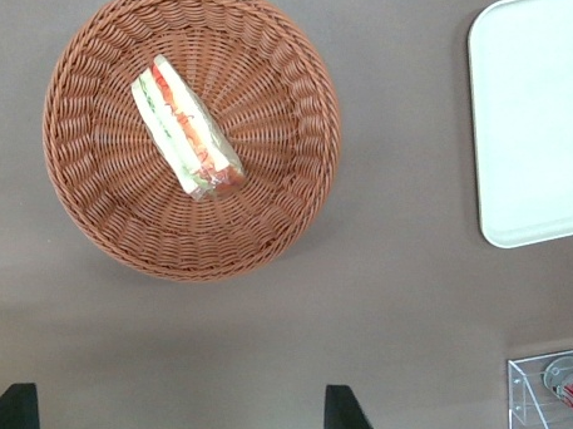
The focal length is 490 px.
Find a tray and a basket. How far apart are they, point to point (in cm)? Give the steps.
Tray: at (557, 104), depth ≈ 51.3 cm
Basket: at (94, 192), depth ≈ 52.2 cm
Offset in the image plane ≈ 50.2 cm
Depth offset = 52.2 − 51.3 = 0.9 cm
Straight-line distance = √(offset in the image plane² + depth offset²) = √(50.2² + 0.9²) = 50.2 cm
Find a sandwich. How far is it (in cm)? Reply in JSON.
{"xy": [183, 131], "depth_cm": 42.9}
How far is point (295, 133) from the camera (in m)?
0.51
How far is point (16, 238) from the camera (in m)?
0.57
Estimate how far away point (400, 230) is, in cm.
55.8
